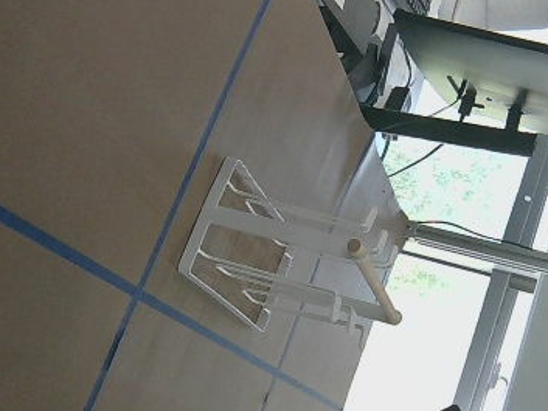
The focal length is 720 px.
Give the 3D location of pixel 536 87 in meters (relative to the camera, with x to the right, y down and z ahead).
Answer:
(0.386, -0.174, 1.061)

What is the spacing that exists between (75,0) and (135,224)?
0.649 feet

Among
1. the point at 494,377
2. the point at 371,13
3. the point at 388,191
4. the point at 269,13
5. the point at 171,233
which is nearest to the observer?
the point at 171,233

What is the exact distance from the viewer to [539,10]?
2497 millimetres

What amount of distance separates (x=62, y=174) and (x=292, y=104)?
378mm

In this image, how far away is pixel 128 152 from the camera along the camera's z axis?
2.020 feet

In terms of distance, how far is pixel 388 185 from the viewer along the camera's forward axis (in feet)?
4.237

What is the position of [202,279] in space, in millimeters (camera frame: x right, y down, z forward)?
(-76, 79, 770)

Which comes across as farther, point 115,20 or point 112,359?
point 112,359

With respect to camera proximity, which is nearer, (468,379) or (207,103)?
(207,103)

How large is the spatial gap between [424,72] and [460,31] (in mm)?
220

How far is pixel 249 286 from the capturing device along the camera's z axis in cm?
87.1

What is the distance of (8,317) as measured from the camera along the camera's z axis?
1.748 feet

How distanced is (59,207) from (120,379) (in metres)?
0.200

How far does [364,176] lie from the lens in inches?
45.59

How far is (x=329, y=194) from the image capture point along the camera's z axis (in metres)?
1.047

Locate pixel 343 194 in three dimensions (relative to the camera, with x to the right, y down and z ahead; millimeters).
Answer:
(106, -16, 1100)

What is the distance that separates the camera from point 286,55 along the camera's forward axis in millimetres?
827

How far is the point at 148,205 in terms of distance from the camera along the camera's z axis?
25.90 inches

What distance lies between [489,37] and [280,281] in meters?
0.486

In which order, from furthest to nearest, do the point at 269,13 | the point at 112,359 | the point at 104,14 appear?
the point at 269,13, the point at 112,359, the point at 104,14

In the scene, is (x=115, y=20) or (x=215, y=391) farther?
(x=215, y=391)

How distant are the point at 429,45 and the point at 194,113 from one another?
0.497 meters
